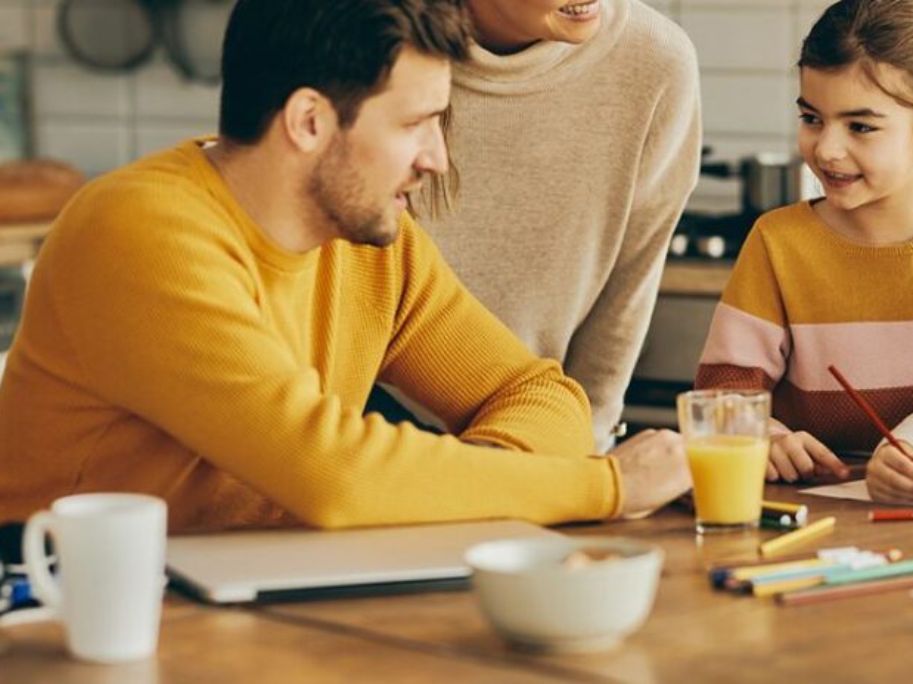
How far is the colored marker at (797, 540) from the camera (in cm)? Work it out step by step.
Edges: (759, 553), (836, 521)
Physical span across the view ≈ 6.4 cm
Apparent span = √((836 − 759)² + (553 − 521)²) = 83 px
Focal length ≈ 3220 px
Distance = focal length × physical span ÷ apparent span = 3220 × 6.4 ÷ 83 = 248.3 cm
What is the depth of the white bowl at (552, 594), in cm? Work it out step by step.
Edges: (464, 557), (663, 564)
Physical span across the view ≈ 13.3 cm
Apparent span = √((663 − 464)² + (564 − 557)²) = 199 px
Distance = focal length × physical span ÷ apparent span = 3220 × 13.3 ÷ 199 = 215.2 cm
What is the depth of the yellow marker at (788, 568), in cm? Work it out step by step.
Edges: (731, 575), (832, 562)
Physical span across the view ≈ 7.4 cm
Apparent span = √((832 − 731)² + (575 − 562)²) = 102 px
Distance = focal length × physical span ÷ apparent span = 3220 × 7.4 ÷ 102 = 233.6 cm
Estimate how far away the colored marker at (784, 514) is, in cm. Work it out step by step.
Edges: (761, 512), (808, 517)
Physical span across the view ≈ 3.8 cm
Apparent span = √((808 − 761)² + (517 − 512)²) = 47 px
Distance = focal length × physical span ÷ apparent span = 3220 × 3.8 ÷ 47 = 260.3 cm
